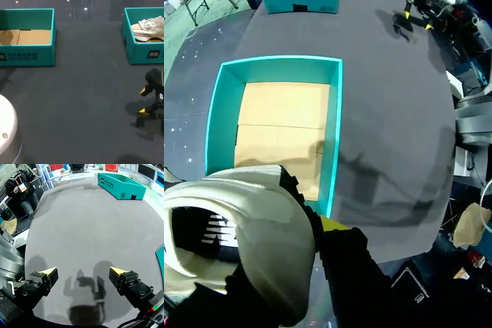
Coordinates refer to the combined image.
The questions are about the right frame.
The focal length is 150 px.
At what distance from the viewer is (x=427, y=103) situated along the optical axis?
446mm

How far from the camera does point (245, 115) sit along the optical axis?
36.8 cm

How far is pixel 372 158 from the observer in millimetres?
436

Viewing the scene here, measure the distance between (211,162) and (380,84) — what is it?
0.553m

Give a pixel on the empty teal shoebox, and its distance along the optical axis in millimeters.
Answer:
(334, 131), 276 millimeters

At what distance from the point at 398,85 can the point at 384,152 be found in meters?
0.257

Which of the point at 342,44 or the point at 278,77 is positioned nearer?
the point at 278,77

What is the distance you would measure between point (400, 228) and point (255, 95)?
0.698 metres

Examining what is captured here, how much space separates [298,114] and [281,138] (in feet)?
0.282

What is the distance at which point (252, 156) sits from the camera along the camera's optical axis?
0.384 metres

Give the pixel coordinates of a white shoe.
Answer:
(216,232)

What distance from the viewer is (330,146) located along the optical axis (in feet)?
1.034

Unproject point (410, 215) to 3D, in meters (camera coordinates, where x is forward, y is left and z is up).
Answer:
(0.479, -0.333, -0.201)

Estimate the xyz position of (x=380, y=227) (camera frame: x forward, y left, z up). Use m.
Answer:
(0.465, -0.194, -0.226)

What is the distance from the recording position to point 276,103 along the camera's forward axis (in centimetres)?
37.8

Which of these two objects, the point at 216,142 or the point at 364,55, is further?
the point at 364,55

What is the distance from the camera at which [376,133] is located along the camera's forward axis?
0.430 m

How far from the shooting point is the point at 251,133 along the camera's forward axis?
0.377 m
